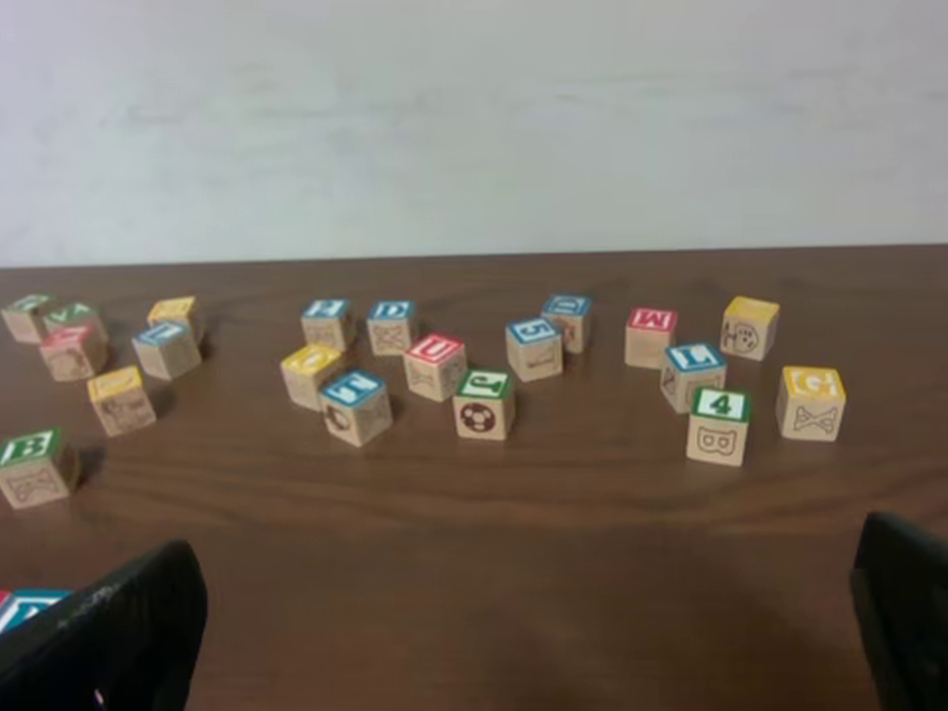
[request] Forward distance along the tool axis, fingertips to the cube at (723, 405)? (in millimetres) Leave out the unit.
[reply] 232
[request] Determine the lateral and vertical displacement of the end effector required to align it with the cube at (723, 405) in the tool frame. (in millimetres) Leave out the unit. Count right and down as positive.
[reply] (+112, +99)
